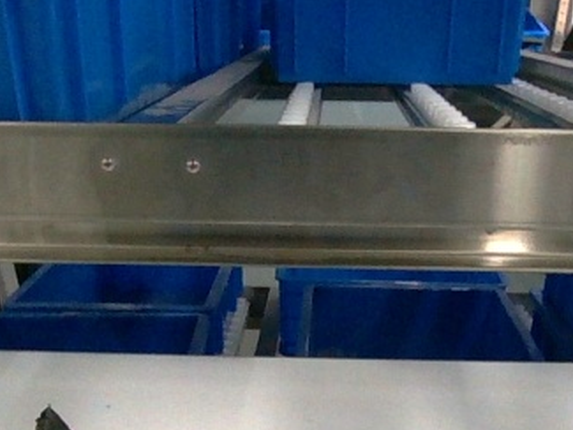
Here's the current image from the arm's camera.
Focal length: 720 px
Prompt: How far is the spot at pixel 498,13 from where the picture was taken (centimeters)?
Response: Approximately 90.9 cm.

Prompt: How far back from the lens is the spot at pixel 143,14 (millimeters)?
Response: Approximately 650 mm.

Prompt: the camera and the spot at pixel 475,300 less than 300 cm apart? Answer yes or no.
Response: Yes.

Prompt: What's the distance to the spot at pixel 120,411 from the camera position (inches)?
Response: Approximately 19.4 in.

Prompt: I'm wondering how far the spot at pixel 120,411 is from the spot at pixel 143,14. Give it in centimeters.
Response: Approximately 34.8 cm.

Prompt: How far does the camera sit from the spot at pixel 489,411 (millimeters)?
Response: Approximately 490 mm.

